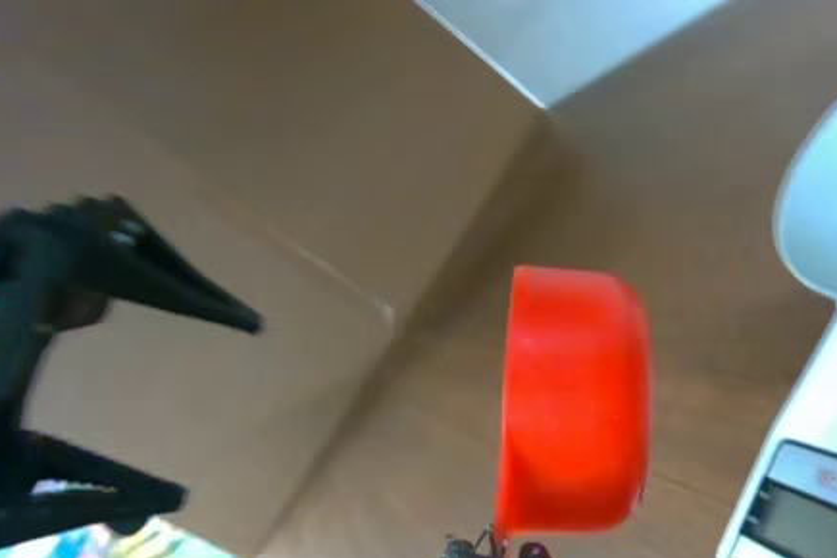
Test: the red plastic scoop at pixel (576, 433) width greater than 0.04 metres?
No.

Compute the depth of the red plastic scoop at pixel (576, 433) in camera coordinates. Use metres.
Approx. 0.091 metres.

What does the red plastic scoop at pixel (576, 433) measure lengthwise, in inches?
Approx. 1.6 inches.

